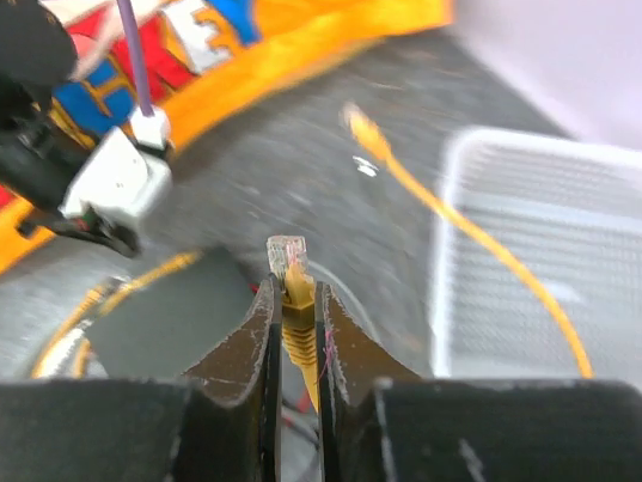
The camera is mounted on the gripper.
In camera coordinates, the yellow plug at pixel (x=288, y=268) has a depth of 0.140m.
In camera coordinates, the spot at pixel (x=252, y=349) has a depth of 0.090m.
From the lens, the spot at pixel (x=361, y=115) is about 0.578m away.
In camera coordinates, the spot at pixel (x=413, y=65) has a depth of 0.604m.
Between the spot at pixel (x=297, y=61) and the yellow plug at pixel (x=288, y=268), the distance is 0.479m.
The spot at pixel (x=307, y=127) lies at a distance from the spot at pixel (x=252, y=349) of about 0.500m.
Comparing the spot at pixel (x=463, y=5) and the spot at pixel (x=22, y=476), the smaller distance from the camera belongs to the spot at pixel (x=22, y=476).
